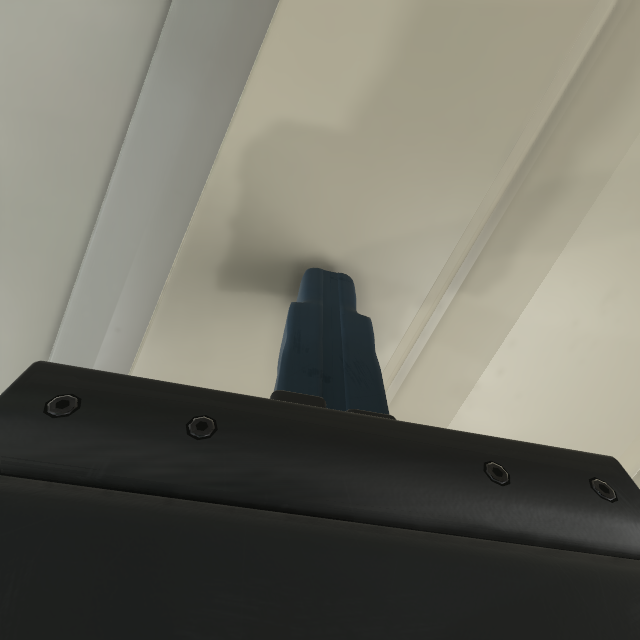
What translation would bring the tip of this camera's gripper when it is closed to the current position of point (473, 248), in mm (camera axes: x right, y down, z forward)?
(72, -23, 25)

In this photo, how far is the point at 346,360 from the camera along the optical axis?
0.329ft

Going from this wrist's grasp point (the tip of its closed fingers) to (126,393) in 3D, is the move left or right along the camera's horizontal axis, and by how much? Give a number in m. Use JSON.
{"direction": "left", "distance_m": 0.033}

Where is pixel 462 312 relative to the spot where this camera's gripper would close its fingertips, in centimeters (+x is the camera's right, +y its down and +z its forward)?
(7.0, 0.8, 3.4)

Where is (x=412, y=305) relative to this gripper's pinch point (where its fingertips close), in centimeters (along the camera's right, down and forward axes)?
(4.0, 0.5, 1.6)

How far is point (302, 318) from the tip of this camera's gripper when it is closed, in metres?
0.042

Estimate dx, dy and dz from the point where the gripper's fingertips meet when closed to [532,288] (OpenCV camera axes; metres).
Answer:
(0.104, -0.004, 0.031)

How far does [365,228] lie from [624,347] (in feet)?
0.562

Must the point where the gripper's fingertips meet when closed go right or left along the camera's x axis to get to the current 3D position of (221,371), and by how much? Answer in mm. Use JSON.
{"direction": "left", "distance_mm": 45}

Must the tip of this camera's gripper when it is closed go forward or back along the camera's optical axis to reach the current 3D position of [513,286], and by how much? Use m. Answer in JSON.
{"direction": "forward", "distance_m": 0.031}

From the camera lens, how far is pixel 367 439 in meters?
0.064

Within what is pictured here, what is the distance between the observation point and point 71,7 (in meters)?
0.196

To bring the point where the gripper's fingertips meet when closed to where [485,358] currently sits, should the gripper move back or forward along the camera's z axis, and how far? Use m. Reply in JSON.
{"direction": "forward", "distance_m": 0.040}

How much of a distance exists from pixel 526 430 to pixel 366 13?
0.217 metres

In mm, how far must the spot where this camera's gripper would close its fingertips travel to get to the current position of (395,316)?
38

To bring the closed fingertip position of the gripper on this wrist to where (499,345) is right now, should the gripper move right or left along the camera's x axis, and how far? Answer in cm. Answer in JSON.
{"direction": "right", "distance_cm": 9.1}

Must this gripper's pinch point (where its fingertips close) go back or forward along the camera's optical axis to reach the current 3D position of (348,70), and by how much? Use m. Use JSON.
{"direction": "back", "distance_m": 0.021}

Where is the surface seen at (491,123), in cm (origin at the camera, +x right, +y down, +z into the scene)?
(6.9, -7.9, 14.8)

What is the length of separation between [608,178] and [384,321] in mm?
123

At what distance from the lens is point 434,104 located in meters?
0.141
